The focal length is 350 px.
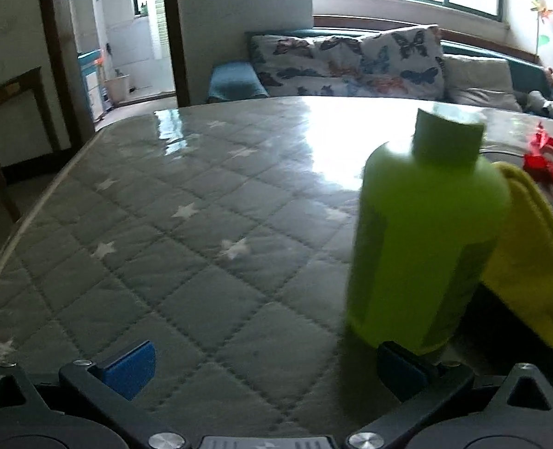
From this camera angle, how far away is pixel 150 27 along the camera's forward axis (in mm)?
3253

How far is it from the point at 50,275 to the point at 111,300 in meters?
0.074

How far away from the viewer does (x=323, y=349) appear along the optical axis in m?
0.171

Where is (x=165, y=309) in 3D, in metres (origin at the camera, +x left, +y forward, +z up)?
(0.067, 0.197, -0.051)

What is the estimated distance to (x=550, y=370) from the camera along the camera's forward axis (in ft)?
0.401

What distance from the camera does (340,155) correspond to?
1.197ft

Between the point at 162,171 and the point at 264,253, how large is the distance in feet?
0.588

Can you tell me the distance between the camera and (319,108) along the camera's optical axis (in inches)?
20.08

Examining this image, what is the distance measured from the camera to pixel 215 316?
19.3cm

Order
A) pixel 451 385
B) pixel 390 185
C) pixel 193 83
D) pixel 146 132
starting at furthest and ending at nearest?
pixel 193 83 → pixel 146 132 → pixel 390 185 → pixel 451 385

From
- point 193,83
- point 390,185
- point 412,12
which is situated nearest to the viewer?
point 390,185

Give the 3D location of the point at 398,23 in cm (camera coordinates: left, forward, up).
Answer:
(-87.1, 205.9, 145.7)

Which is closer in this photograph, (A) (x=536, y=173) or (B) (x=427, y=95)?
(A) (x=536, y=173)

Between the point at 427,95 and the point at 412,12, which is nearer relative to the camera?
the point at 427,95

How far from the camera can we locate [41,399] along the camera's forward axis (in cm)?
6.0

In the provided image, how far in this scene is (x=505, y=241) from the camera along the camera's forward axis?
174 mm

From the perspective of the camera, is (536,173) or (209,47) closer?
(536,173)

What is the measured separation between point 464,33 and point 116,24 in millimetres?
3684

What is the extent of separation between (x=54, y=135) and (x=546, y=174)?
243.0cm

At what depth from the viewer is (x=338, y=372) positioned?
0.159 m

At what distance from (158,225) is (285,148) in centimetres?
17.6

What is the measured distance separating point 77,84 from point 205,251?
7.483ft

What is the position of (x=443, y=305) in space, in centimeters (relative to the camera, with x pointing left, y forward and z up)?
(-7.2, 13.3, -3.3)
